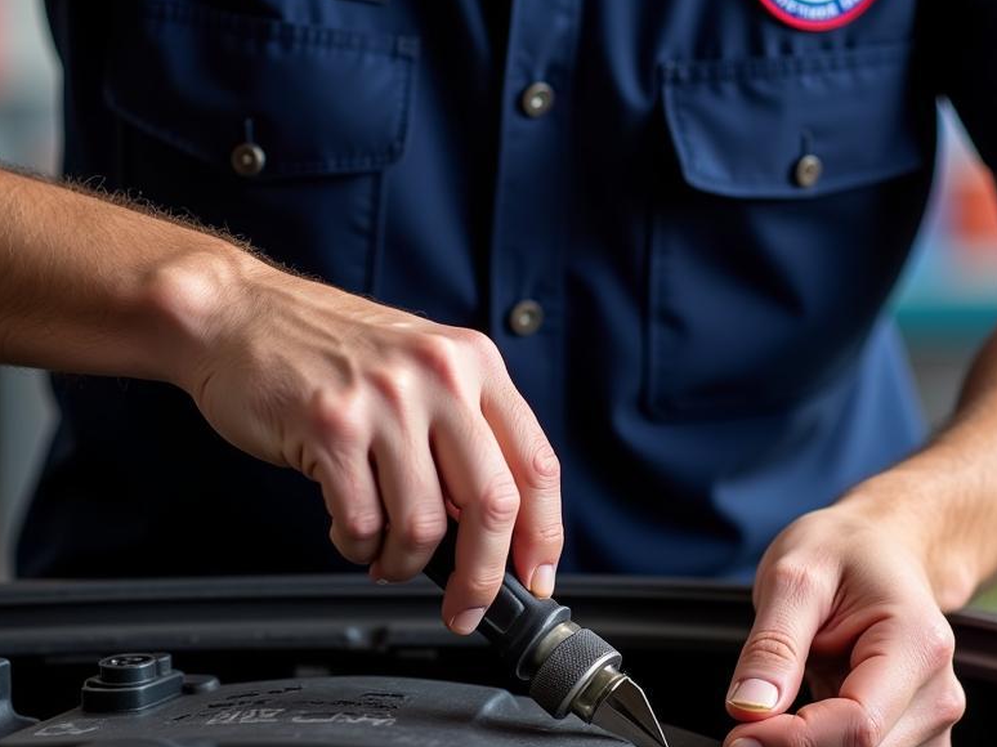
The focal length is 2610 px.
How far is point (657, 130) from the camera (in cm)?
130.2
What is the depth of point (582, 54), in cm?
129.6
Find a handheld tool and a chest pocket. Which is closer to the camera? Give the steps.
Handheld tool: pixel (559, 658), depth ≈ 93.1 cm
Chest pocket: pixel (779, 223), depth ≈ 134.1 cm
Comparison: 93.1 < 134.1
Closer to the camera: handheld tool
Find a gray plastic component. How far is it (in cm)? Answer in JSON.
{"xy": [380, 738], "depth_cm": 85.9}
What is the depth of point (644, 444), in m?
1.34
